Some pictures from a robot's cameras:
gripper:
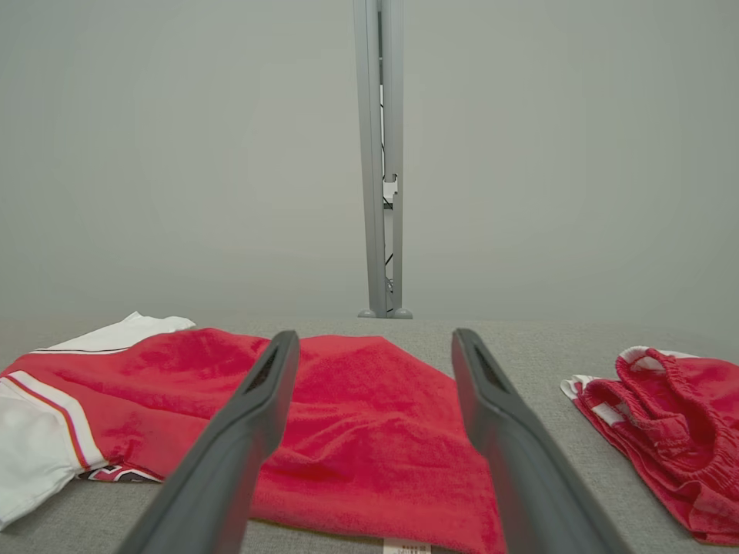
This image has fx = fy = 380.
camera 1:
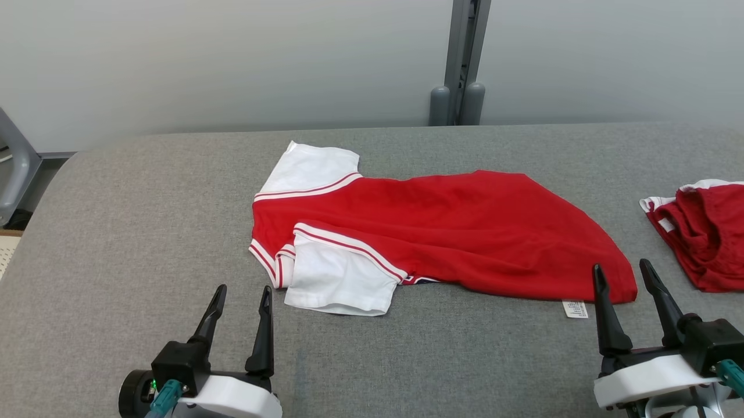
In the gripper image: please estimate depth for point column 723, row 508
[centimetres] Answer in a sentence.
The depth of point column 723, row 508 is 18.3 centimetres.
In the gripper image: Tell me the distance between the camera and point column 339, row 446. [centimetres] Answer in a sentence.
The z-distance from the camera to point column 339, row 446 is 22.4 centimetres.
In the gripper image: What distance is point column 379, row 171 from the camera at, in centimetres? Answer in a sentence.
As far as I can tell, point column 379, row 171 is 69.5 centimetres from the camera.
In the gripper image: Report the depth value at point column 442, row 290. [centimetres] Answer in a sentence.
The camera sees point column 442, row 290 at a depth of 75.1 centimetres.
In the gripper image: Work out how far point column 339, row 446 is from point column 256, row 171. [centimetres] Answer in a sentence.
The distance separating point column 339, row 446 and point column 256, row 171 is roughly 60.0 centimetres.
